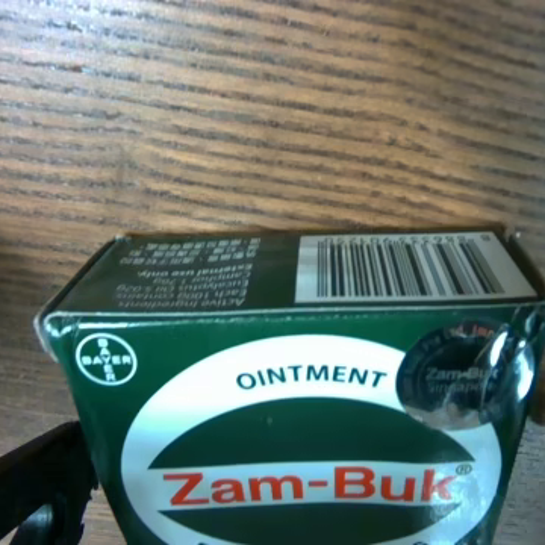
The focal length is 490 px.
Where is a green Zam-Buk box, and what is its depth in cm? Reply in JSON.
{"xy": [300, 368], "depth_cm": 6.3}
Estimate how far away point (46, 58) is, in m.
0.072
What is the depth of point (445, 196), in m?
0.081
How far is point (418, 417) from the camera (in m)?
0.067
